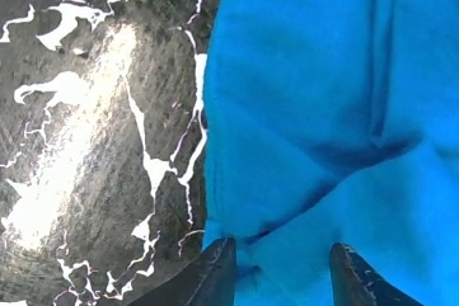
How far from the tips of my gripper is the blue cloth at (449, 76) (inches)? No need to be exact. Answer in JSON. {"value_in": 3}
